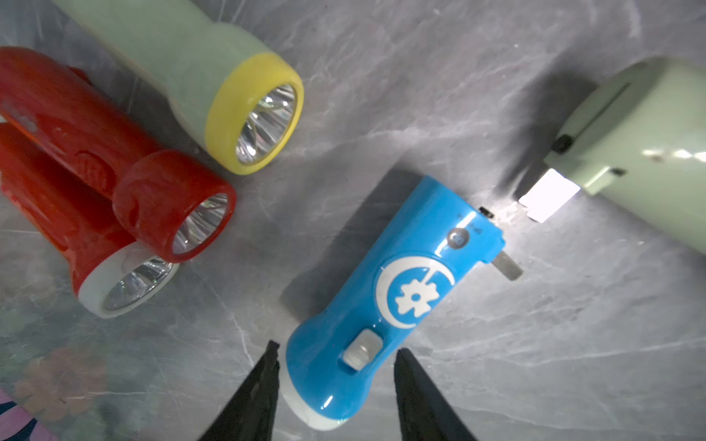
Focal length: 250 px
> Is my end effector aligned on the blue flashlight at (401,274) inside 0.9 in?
no
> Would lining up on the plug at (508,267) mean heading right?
yes
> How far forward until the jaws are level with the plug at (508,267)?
about 3 cm
